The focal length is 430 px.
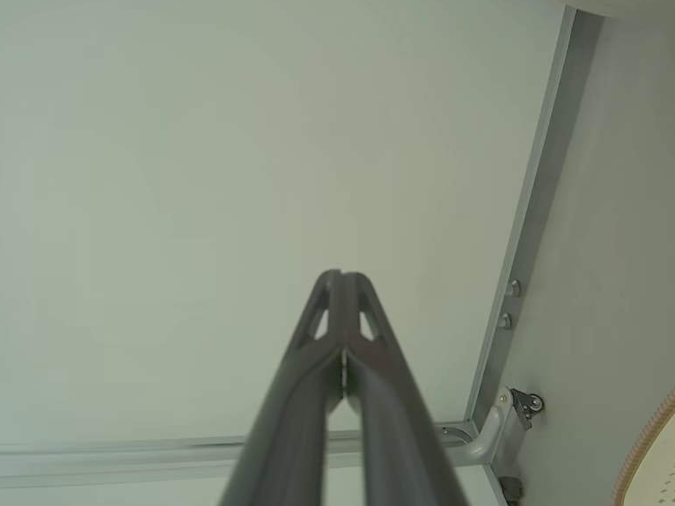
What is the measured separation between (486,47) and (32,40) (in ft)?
2.117

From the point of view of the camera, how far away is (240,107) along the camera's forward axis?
650mm

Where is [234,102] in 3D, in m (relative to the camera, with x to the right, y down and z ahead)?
(-0.155, -0.227, 0.645)

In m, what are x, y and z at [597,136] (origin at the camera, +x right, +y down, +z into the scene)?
(0.413, -0.184, 0.681)

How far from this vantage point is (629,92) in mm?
607

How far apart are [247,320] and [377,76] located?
508 mm

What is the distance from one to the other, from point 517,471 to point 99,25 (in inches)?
43.44

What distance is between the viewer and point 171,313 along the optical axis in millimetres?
827

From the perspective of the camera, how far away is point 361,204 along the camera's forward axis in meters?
0.744

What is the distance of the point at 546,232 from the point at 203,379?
750 millimetres

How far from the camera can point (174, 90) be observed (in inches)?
24.80

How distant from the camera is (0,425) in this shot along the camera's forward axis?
93.3 cm

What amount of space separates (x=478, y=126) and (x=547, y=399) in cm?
51.9

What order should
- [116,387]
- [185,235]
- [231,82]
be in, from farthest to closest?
[116,387] > [185,235] > [231,82]

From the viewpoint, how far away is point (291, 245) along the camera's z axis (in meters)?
0.776

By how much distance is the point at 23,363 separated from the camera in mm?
852

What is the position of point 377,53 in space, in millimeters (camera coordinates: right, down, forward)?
(60, -290, 623)

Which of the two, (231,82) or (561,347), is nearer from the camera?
(231,82)

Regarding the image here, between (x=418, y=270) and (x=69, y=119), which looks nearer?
(x=69, y=119)

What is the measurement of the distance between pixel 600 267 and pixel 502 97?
30.5 centimetres

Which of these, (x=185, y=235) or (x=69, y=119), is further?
(x=185, y=235)

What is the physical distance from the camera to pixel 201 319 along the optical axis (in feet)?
2.754

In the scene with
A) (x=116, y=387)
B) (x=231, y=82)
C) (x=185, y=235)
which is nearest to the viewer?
(x=231, y=82)
